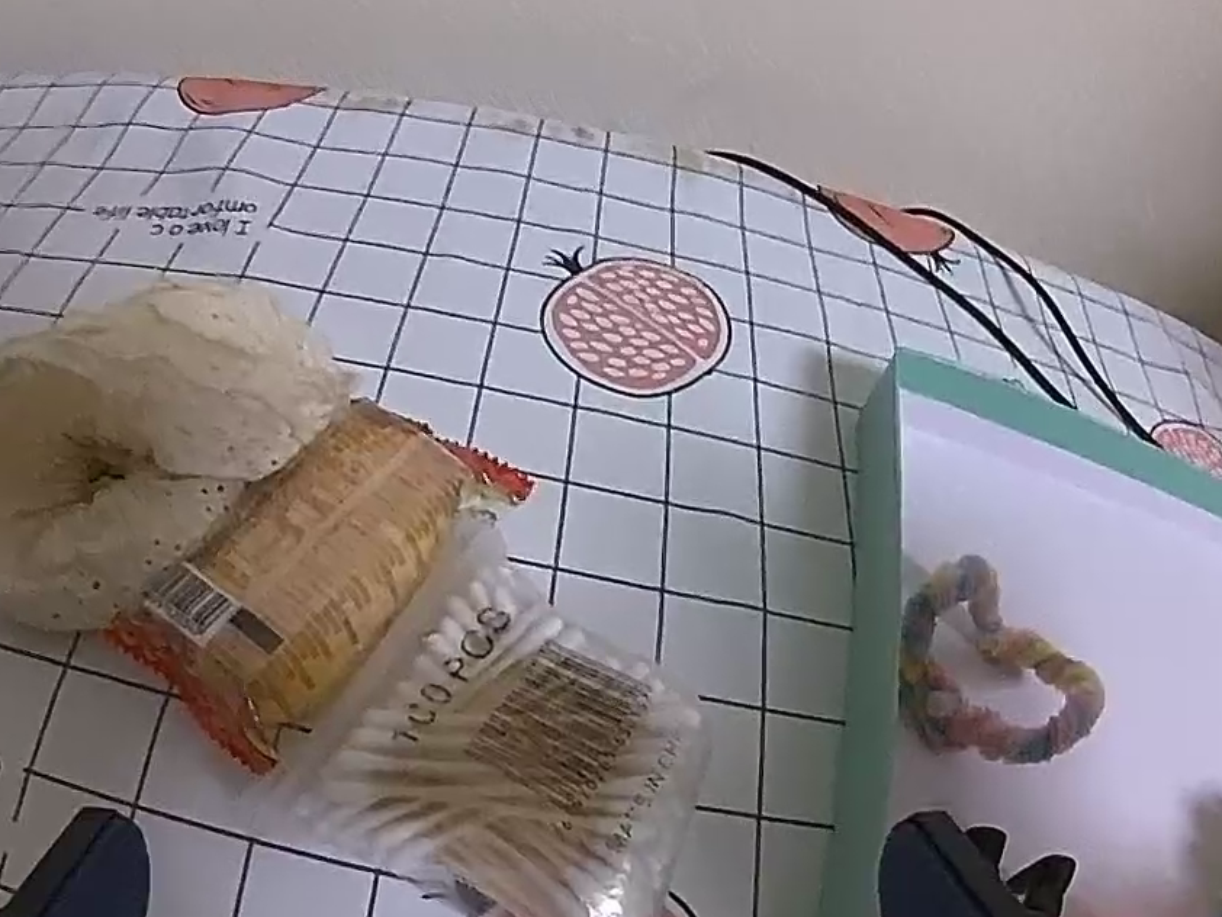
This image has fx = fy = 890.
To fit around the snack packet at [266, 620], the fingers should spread 2 inches.
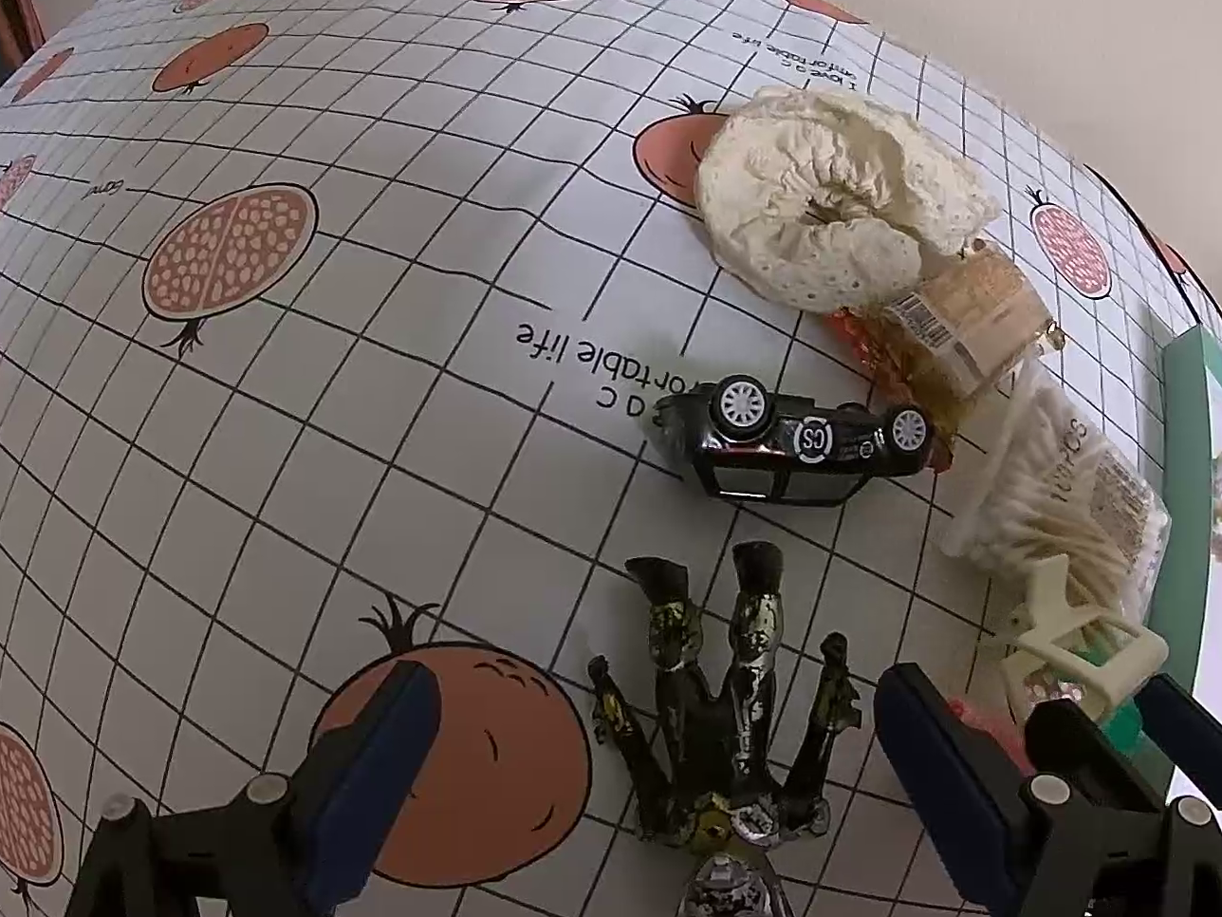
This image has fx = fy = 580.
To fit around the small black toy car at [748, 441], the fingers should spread 1 inch.
